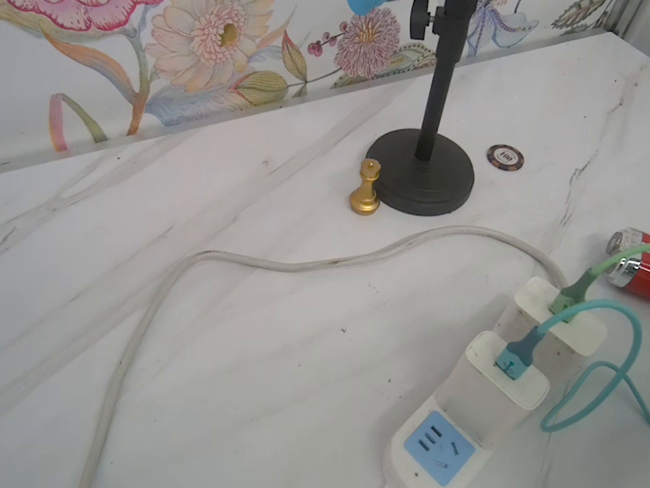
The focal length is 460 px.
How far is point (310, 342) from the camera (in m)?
0.354
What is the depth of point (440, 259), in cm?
41.2
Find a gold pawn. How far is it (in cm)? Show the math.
Pixel: (363, 198)
Edges: (364, 215), (365, 159)
Size in pixels = √((365 − 364)² + (215 − 159)²) = 56 px
Actual size ≈ 4.8 cm
Depth = focal length × actual size / size in pixels = 460 × 4.8 / 56 = 39.4 cm
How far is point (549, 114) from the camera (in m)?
0.559
